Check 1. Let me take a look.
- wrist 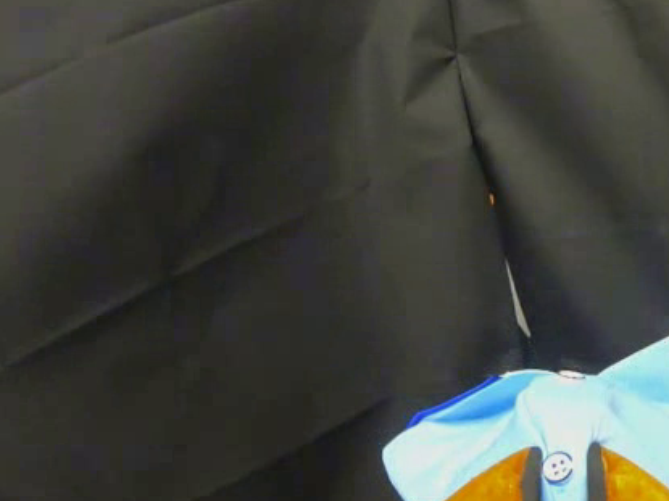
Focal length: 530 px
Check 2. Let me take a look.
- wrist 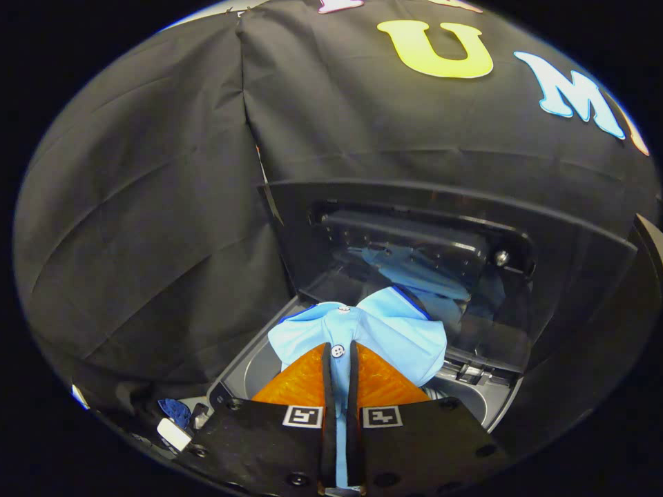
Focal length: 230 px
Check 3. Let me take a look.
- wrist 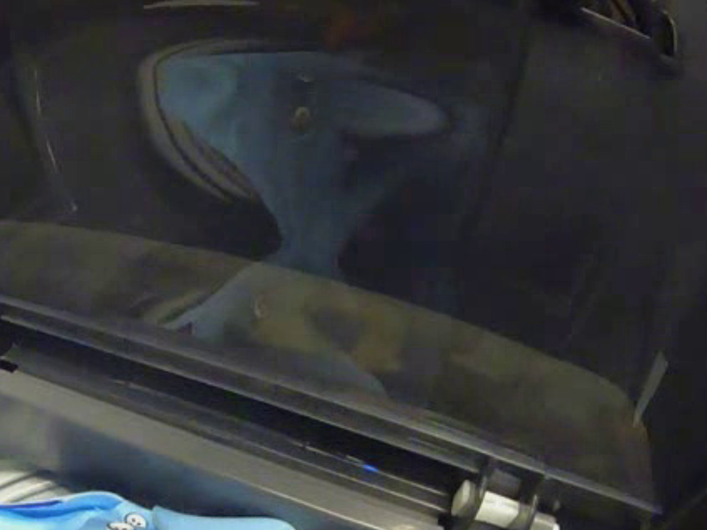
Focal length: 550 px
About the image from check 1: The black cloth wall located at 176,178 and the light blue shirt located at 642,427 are 27.1 in apart.
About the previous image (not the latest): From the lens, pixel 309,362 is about 4.3 in away.
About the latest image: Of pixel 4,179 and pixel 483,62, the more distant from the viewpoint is pixel 4,179.
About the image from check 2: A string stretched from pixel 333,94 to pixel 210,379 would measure 53.9 in.
